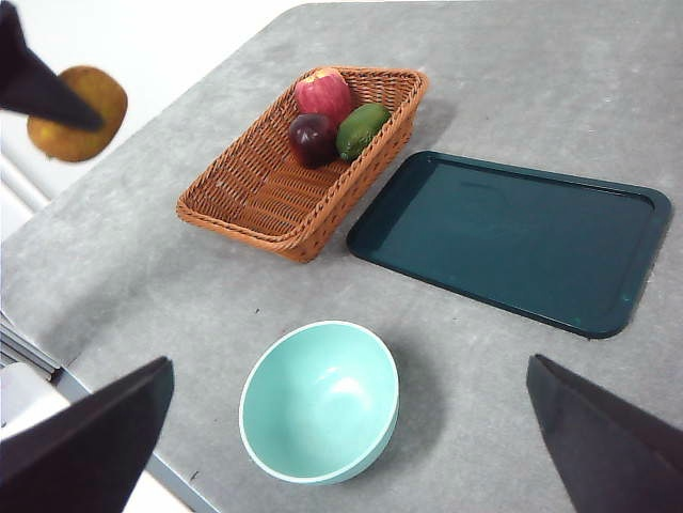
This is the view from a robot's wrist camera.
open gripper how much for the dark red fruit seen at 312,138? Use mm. 54 mm
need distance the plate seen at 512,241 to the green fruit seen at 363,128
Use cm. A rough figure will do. 21 cm
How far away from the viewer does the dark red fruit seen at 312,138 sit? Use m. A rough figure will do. 0.55 m
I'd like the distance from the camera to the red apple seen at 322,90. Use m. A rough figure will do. 0.58 m
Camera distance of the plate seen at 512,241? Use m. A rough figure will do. 0.44 m
